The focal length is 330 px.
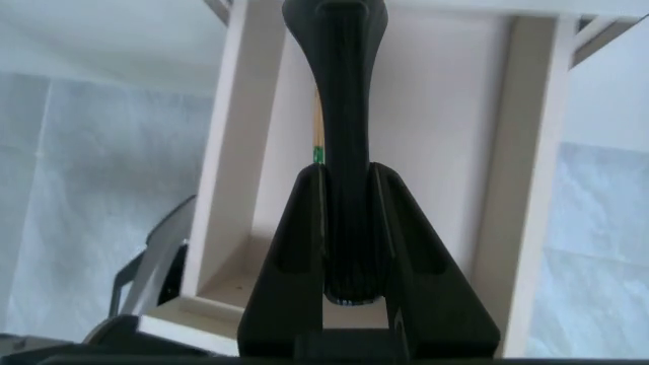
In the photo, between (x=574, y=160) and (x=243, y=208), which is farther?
(x=574, y=160)

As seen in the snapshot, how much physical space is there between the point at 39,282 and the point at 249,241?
3.150ft

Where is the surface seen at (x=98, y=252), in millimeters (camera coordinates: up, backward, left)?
(-221, -1009, 687)

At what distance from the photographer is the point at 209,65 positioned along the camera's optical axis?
1.930 ft

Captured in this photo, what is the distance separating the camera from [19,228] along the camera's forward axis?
102.1 centimetres

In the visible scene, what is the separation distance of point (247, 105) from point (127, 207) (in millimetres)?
784

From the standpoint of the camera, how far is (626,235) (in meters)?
0.778

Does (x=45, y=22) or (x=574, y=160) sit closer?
(x=45, y=22)

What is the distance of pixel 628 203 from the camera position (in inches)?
30.17

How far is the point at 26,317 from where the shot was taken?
1022mm

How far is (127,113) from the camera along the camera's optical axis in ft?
3.356

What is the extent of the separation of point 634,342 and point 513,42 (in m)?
0.818

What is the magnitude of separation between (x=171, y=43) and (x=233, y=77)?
0.197 metres

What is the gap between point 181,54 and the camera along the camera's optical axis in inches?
21.56

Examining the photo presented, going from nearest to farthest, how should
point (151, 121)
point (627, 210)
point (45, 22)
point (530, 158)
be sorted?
point (530, 158) < point (45, 22) < point (627, 210) < point (151, 121)

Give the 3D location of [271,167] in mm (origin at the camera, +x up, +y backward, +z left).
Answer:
(21, -509, 78)

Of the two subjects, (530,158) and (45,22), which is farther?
(45,22)

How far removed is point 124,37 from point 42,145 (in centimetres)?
79.9

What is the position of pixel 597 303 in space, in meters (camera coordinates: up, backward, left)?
(-0.294, -0.780, -0.661)

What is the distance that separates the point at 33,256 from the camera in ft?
3.390

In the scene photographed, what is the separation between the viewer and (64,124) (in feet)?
3.408

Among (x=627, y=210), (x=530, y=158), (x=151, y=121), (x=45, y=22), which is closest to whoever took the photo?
(x=530, y=158)

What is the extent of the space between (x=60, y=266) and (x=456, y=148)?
46.98 inches
